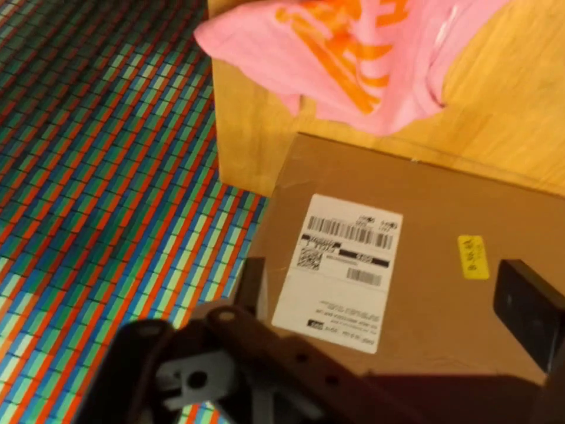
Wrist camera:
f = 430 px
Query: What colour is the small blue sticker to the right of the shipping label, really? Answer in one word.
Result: Yellow
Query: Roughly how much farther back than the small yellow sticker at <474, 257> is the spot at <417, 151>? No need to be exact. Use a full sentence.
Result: From the viewpoint, the spot at <417, 151> is farther than the small yellow sticker at <474, 257> by approximately 7 cm.
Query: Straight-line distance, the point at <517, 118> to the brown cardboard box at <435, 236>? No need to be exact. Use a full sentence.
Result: A string stretched from the point at <517, 118> to the brown cardboard box at <435, 236> would measure 14 cm.
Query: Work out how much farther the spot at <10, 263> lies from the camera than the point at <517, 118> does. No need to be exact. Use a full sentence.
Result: The extra depth of the spot at <10, 263> over the point at <517, 118> is 49 cm.
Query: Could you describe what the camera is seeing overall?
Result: A cardboard box with a white shipping label and a small yellow sticker lies next to a wooden surface with a pink and orange cloth on it. A colourful patterned floor covering fills the left side, and dark gripper parts show along the bottom and right edges.
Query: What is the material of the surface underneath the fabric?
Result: Light-coloured wood
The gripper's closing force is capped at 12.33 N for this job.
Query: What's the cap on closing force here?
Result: 12.33 N
